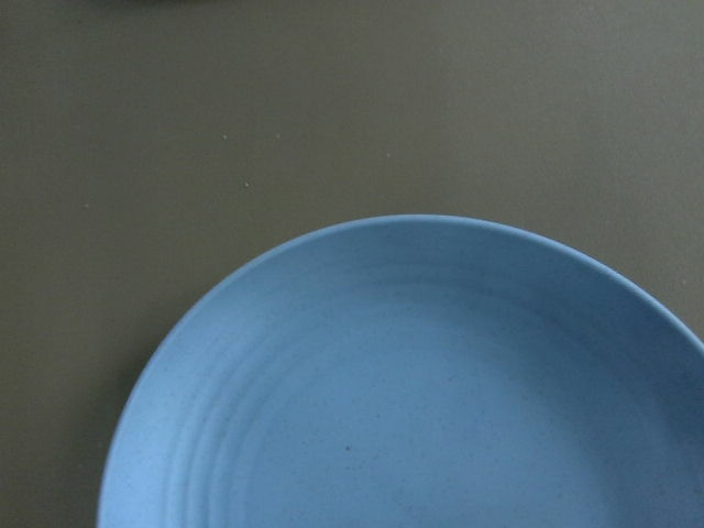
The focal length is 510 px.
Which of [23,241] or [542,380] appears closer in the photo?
[542,380]

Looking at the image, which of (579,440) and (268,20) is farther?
(268,20)

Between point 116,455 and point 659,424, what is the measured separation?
0.622ft

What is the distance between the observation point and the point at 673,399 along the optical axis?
167mm

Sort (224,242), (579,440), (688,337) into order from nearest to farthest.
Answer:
1. (688,337)
2. (579,440)
3. (224,242)

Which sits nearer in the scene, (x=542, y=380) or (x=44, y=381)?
(x=542, y=380)

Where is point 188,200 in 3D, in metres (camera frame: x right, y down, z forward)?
(-0.071, -0.027, 0.220)

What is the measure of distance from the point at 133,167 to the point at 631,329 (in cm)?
20.9

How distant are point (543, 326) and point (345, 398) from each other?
7.9 centimetres

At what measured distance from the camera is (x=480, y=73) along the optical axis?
7.97 inches

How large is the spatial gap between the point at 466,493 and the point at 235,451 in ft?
0.294

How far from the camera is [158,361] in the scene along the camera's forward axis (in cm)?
18.7

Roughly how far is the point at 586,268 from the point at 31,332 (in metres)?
0.232

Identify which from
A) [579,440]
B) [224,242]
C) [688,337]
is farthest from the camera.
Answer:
[224,242]

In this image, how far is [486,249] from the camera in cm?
17.6

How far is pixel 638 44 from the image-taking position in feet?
0.631

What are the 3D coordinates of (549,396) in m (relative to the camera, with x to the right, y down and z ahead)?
(0.071, 0.049, 0.184)

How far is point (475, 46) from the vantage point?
204mm

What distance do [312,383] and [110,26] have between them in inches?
7.42

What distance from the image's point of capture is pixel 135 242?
223 millimetres

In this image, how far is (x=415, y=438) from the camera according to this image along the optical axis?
192mm

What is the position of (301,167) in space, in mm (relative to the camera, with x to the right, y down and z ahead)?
(-21, -40, 212)

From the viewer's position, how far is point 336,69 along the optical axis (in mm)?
213
